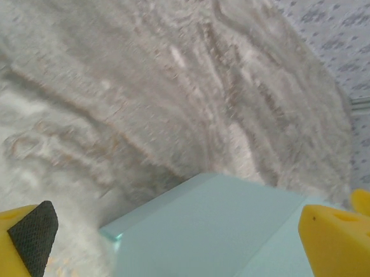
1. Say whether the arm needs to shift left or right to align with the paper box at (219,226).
right
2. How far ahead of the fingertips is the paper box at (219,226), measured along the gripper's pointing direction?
80 millimetres
